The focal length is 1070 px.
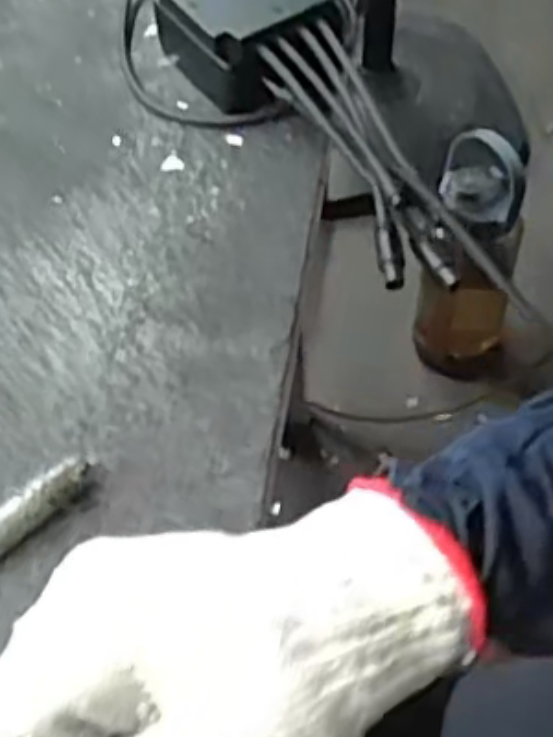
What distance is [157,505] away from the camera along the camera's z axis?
424 mm

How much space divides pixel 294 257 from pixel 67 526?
0.578 feet

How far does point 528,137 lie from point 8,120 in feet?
4.283

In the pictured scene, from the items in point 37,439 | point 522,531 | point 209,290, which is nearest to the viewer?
point 522,531

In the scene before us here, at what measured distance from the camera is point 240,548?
0.310 meters

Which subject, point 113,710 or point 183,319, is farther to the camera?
point 183,319

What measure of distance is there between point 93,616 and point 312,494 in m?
0.956

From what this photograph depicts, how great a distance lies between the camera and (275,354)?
1.543 ft

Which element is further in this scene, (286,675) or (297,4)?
(297,4)

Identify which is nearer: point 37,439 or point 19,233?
point 37,439

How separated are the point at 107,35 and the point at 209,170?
130mm

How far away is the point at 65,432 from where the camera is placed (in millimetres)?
446

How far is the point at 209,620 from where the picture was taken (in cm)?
28.0

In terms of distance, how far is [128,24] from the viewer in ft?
2.031

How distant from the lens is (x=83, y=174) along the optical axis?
543 mm

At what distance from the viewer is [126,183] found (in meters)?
0.537

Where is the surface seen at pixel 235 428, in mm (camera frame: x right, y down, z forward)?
(-17, 25, 441)

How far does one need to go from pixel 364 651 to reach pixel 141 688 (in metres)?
0.058

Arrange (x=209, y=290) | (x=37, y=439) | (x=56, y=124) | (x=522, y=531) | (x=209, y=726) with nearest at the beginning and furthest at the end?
(x=209, y=726)
(x=522, y=531)
(x=37, y=439)
(x=209, y=290)
(x=56, y=124)

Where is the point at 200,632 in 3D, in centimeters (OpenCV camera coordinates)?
(-2.0, 6.9, 27.8)

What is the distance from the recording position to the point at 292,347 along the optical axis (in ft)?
1.553

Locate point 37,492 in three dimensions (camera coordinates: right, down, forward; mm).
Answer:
(-92, 48, 410)

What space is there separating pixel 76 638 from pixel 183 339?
0.694 ft
